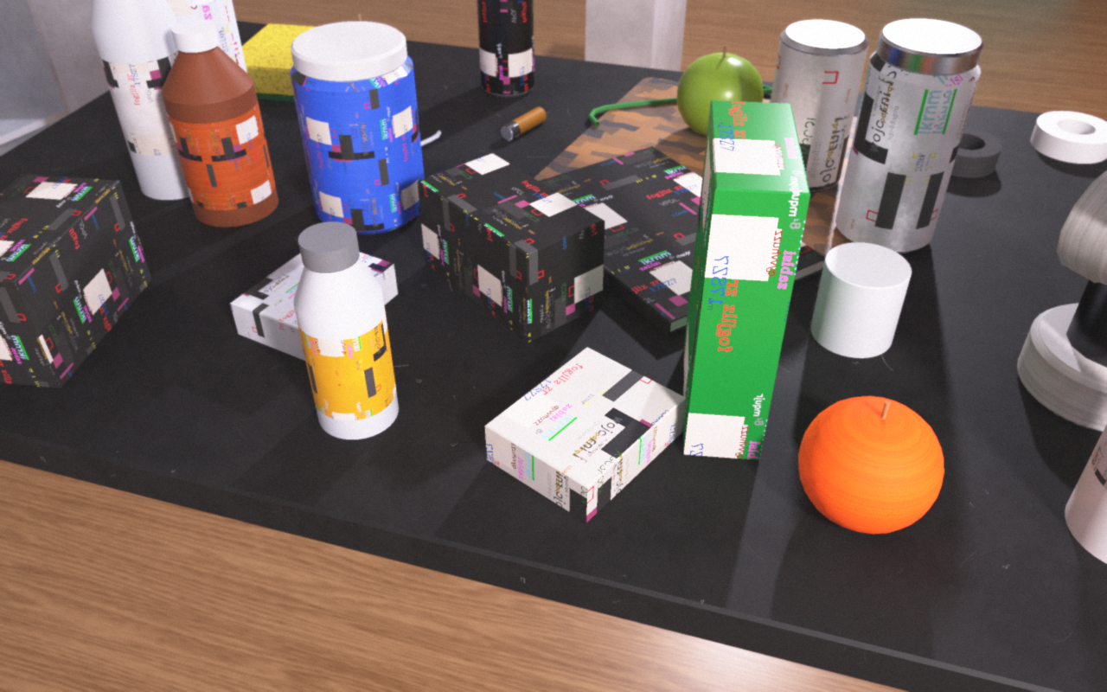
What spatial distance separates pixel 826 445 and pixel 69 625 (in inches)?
43.30

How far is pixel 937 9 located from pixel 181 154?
2.896 m

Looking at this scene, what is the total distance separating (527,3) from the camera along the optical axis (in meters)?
0.872

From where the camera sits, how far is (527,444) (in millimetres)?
505

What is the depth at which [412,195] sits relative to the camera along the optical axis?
721 millimetres

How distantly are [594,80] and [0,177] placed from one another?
0.552m

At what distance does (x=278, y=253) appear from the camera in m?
0.704

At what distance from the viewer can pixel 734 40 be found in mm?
2789

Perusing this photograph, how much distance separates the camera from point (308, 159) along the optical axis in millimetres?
701

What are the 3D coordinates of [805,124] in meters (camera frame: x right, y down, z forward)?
(0.196, -0.173, 0.729)

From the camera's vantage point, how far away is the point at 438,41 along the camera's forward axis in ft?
9.153

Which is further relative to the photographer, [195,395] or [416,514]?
[195,395]

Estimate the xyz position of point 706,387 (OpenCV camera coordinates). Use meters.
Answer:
(0.082, 0.022, 0.504)

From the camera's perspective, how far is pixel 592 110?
0.884 meters

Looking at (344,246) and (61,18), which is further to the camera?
(61,18)

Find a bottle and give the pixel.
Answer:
[217, 131]

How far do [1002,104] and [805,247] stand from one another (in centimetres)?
208.1

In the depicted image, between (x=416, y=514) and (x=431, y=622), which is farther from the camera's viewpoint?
(x=431, y=622)
